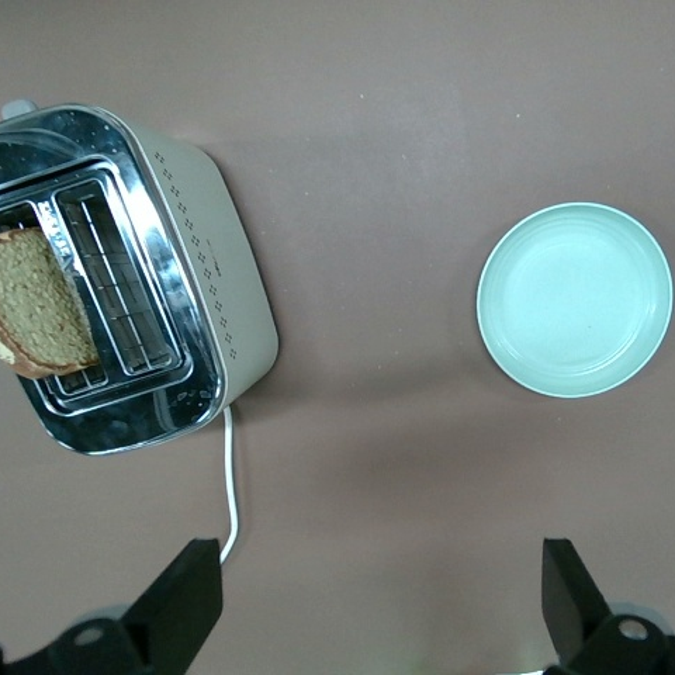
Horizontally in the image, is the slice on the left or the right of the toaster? left
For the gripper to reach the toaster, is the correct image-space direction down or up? up
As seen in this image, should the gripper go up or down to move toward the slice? up
